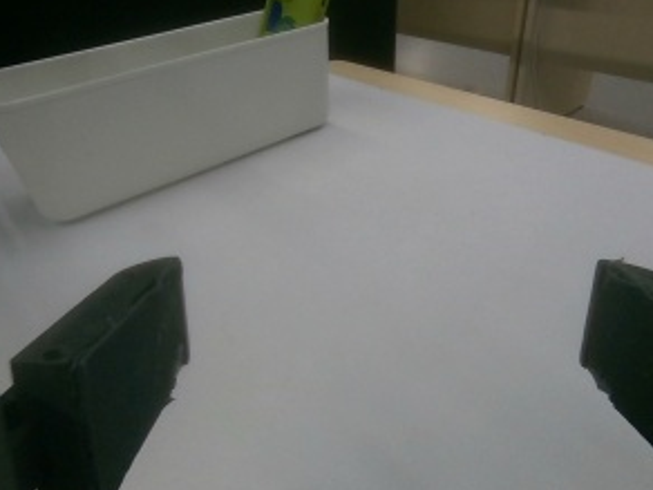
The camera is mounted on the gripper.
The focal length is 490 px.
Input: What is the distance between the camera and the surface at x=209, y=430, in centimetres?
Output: 21.6 cm
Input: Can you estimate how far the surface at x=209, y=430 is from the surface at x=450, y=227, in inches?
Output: 7.7 in
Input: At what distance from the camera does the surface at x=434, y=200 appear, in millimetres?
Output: 352 mm
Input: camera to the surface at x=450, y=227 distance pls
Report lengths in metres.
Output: 0.324 m
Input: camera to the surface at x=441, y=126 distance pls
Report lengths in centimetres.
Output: 45.6 cm
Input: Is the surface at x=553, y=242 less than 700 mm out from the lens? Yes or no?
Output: Yes
